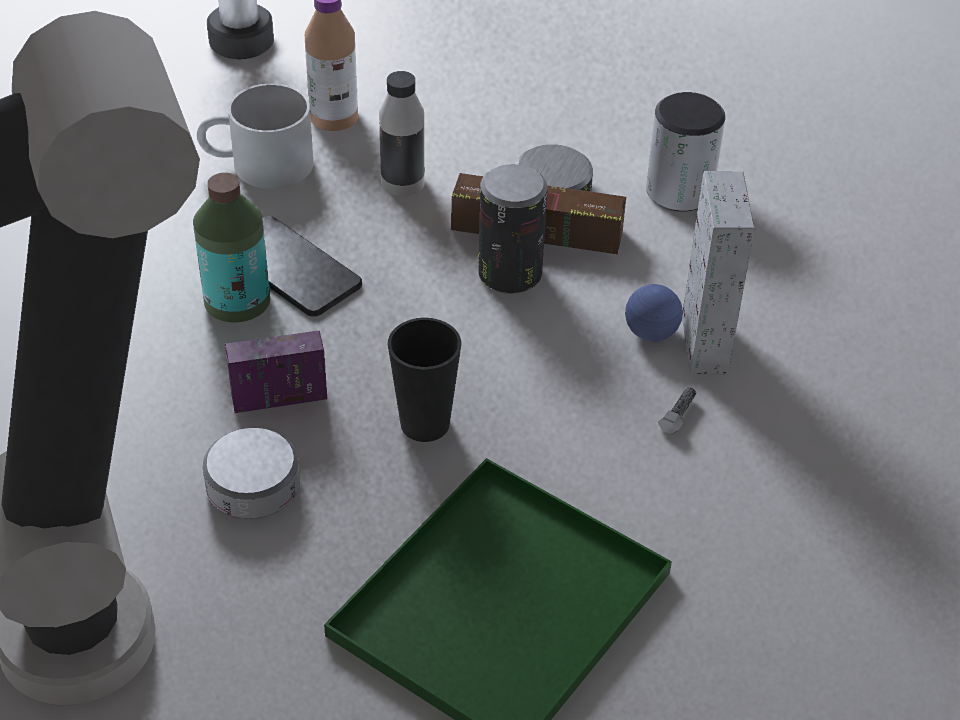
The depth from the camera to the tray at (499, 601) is 1.39 m.
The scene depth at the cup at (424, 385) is 1.45 m.
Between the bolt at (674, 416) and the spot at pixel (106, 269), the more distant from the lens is the bolt at (674, 416).
